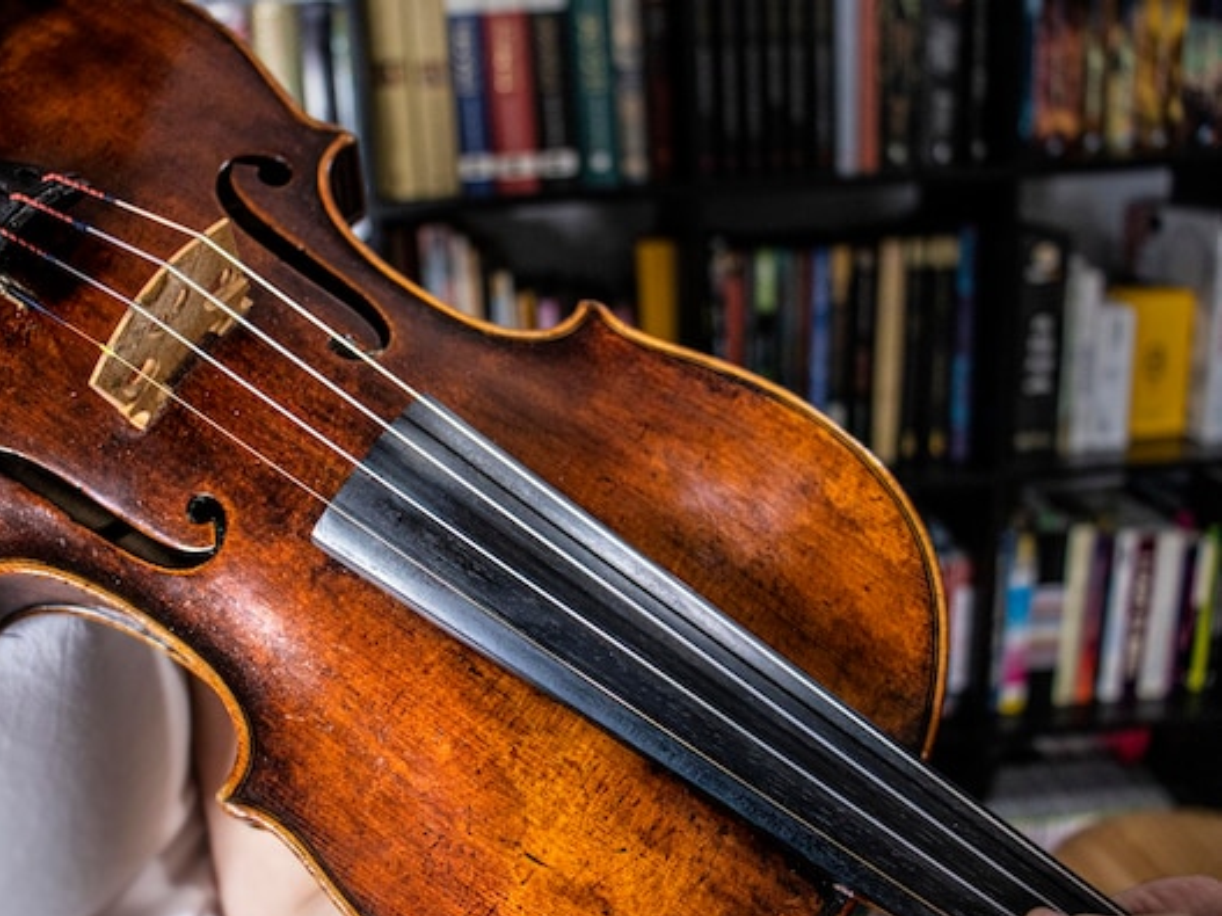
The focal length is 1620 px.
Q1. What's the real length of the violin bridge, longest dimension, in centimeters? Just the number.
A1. 4.4

